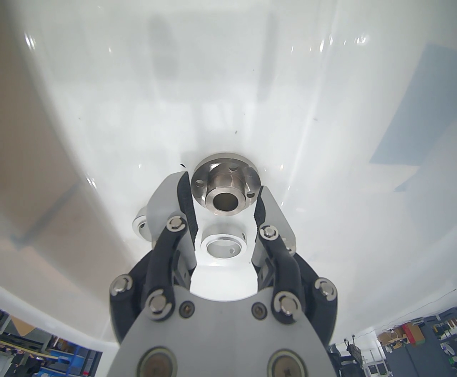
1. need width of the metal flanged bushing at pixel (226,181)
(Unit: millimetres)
52
